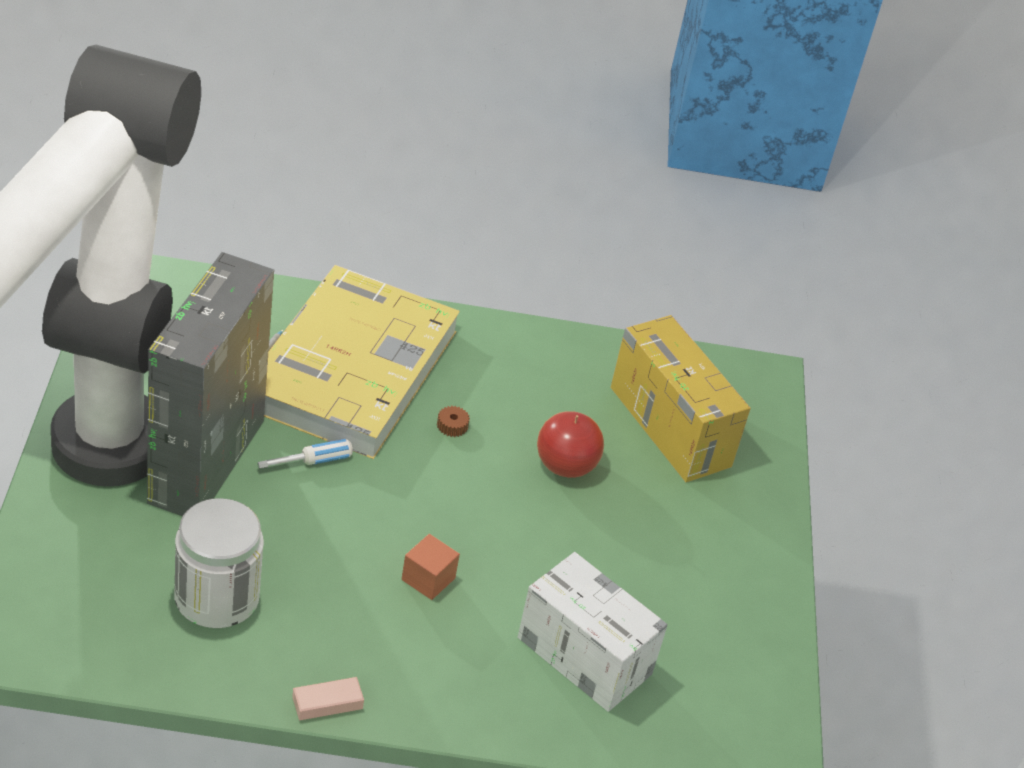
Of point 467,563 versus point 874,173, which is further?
point 874,173

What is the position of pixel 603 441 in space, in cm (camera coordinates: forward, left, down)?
(205.8, -10.0, 6.3)

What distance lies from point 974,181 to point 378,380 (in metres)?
1.993

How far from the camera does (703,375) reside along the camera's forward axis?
208.4 centimetres

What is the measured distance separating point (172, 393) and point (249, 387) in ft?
0.474

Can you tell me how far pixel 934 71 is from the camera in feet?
13.134

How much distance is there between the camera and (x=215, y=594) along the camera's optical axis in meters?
1.817

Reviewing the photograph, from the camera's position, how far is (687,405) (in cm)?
204.9

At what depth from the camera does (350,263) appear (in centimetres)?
329.0

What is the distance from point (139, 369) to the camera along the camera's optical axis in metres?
1.861

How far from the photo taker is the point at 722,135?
3.559 metres

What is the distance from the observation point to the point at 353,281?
2209 mm

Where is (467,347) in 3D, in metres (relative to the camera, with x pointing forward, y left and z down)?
(2.205, 0.052, -0.043)

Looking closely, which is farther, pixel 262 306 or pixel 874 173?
pixel 874 173

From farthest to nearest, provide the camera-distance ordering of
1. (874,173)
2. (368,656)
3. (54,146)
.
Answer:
(874,173) > (368,656) > (54,146)

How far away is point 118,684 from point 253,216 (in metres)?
1.658

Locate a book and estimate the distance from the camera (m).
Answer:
[355, 359], 2.115 m

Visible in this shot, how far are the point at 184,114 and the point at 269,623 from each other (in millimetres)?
506

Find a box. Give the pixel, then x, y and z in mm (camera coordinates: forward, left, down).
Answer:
(208, 383), at (1831, 295, 0)
